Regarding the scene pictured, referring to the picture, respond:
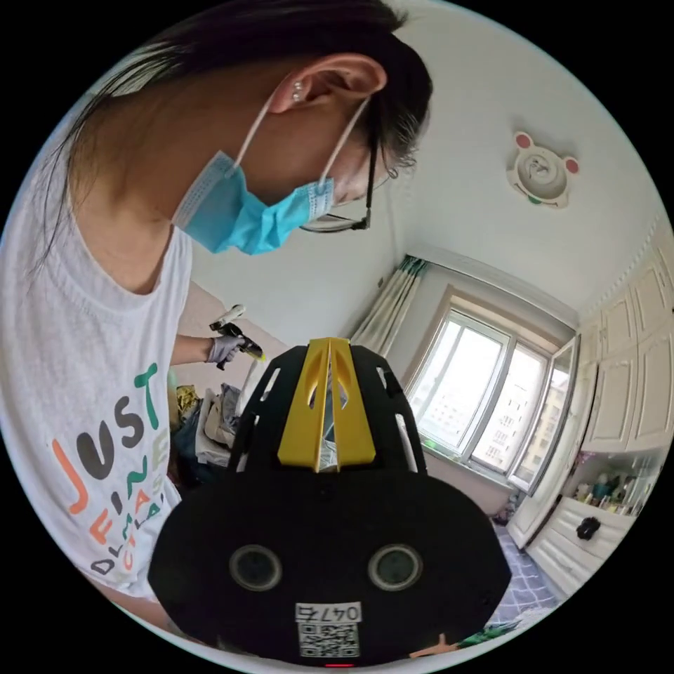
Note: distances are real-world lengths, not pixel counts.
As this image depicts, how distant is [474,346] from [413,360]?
1.15 metres

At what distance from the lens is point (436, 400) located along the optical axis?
2.90m

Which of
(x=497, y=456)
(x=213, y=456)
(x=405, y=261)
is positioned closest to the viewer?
(x=213, y=456)

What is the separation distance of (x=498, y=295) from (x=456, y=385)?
1.73 metres

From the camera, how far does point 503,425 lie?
94.19 inches

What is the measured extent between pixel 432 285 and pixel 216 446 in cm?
369.6

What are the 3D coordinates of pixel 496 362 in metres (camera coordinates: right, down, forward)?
(2.578, 0.265, 2.735)

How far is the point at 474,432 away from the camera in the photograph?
249.6 centimetres

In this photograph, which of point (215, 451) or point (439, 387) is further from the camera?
point (439, 387)

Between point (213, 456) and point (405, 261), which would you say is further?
point (405, 261)

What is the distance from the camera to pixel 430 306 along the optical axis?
3.18 meters

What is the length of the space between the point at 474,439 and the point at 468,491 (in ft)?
2.57

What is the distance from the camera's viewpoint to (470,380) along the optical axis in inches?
110.46

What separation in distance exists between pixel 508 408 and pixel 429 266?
112.66 inches

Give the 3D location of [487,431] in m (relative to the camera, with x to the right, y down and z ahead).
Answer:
(2.292, 1.317, 2.464)

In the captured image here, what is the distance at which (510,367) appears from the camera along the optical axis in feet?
8.59

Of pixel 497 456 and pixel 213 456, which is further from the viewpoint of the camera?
pixel 497 456

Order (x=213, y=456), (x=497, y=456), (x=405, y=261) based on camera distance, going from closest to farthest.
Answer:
(x=213, y=456) < (x=497, y=456) < (x=405, y=261)

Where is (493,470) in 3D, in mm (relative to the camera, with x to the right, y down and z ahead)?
(2330, 1868, 2157)

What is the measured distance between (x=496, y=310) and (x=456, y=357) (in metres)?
1.08

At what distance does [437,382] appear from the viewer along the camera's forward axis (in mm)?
2961

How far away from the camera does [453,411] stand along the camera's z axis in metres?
2.75

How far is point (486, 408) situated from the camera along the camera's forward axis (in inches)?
100.22
